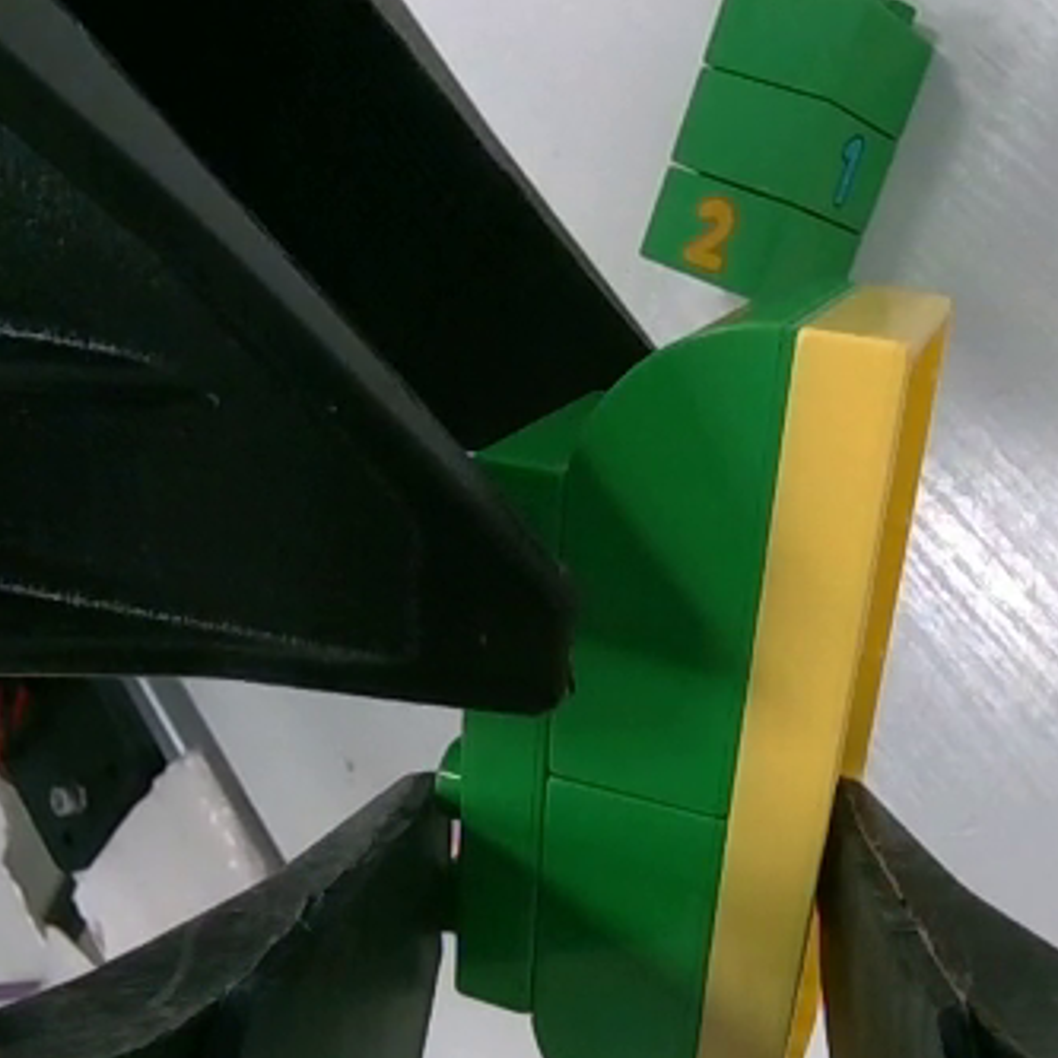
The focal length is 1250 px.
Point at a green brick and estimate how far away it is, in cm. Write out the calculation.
Pixel: (795, 147)
Edge pixels: (687, 109), (881, 180)
Apparent span = √((881 − 687)² + (180 − 109)²) = 207 px
True span ≈ 4.1 cm
Depth = focal length × true span / apparent span = 1250 × 4.1 / 207 = 24.8 cm
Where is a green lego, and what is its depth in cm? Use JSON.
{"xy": [837, 42], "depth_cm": 22.6}
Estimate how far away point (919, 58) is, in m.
0.24
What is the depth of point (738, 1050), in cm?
13.0
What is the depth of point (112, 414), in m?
0.09
